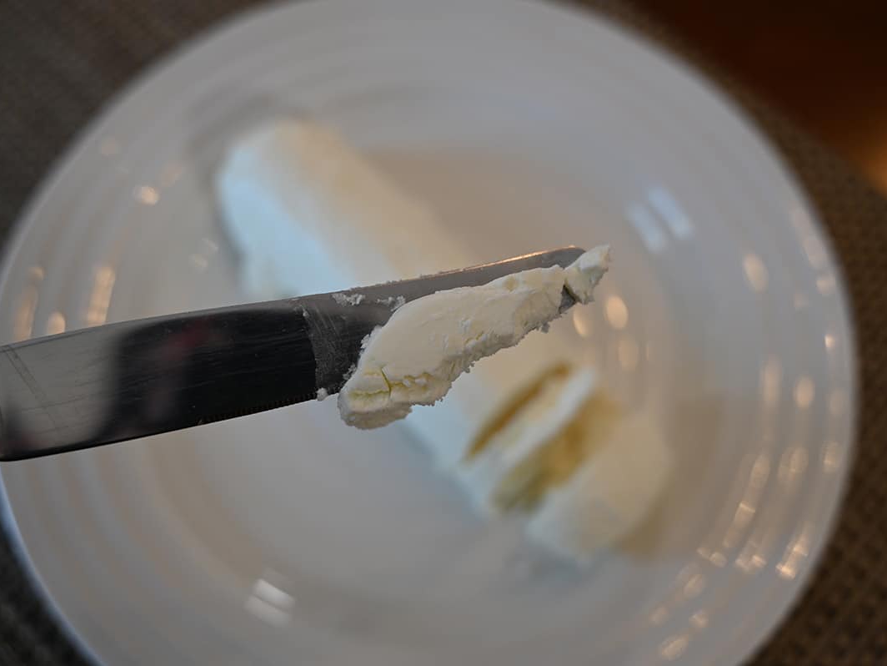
The estimated depth of the soft white cheese at (395, 239) from the camera is 7.6 in.
Judging by eye, point (221, 281) is 8.2 in from the camera.
Point (613, 115) lies at roughly 8.7 in from the camera.
